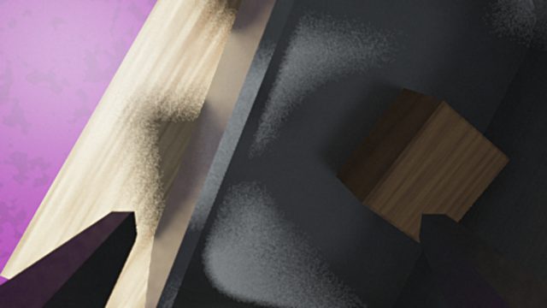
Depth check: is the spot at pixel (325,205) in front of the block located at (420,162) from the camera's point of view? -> No
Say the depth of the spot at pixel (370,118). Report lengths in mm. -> 151
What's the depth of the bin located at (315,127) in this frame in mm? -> 148
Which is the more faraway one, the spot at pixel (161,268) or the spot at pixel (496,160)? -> spot at pixel (496,160)
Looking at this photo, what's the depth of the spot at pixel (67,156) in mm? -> 138
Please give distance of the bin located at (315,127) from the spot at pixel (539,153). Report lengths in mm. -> 72
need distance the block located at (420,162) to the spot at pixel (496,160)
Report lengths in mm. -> 26
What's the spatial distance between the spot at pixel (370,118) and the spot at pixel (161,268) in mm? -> 86
